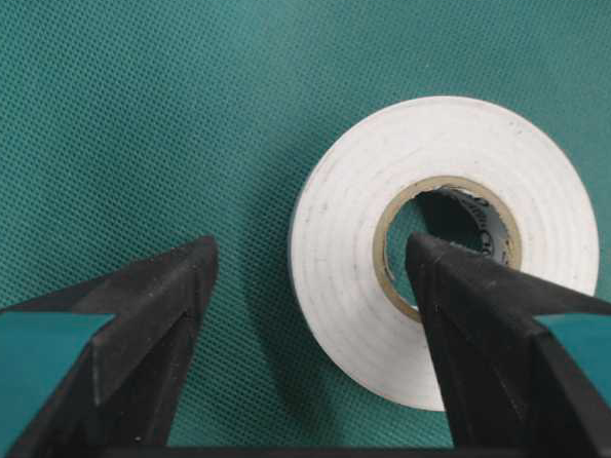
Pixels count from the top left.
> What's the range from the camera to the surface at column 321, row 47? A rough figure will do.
18 cm
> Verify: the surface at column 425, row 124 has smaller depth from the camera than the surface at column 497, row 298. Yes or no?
no
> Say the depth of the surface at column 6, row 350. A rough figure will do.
9 cm
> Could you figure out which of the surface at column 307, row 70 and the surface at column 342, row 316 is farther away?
the surface at column 307, row 70
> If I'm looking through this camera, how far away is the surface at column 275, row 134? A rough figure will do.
17 cm
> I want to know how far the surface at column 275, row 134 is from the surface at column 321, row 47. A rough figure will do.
3 cm
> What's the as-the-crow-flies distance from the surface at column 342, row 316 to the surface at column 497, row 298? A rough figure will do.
5 cm
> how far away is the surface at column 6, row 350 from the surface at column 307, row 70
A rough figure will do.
11 cm
